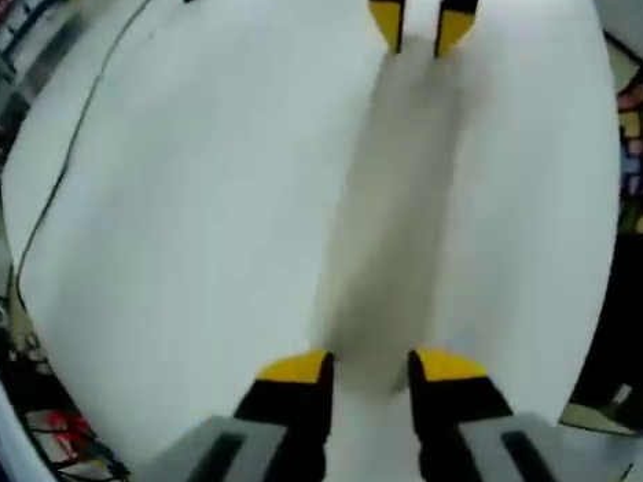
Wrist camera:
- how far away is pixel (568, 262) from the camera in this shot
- 13.7 centimetres.
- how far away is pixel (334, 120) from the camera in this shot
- 19.2 centimetres.
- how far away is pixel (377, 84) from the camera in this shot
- 18.5 centimetres.
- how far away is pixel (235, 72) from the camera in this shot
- 22.5 centimetres.
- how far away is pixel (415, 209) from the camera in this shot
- 16.2 centimetres.
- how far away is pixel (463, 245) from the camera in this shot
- 15.6 centimetres.
